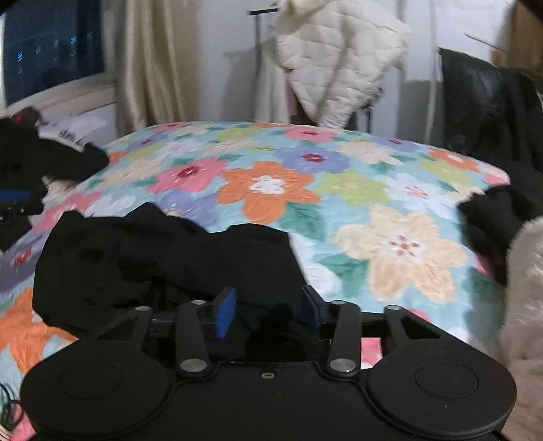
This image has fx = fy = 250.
**Is the spot at pixel 90,195 set back farther from the camera than the spot at pixel 456,302?**
yes

**Is the spot at pixel 337,207 or is the spot at pixel 241,41 the farther one from the camera?**
the spot at pixel 241,41

**which one is more distant the spot at pixel 105,105 or the spot at pixel 362,286**
the spot at pixel 105,105

**In the actual world, the spot at pixel 337,207 is how far from the spot at pixel 362,286?**
13.7 cm

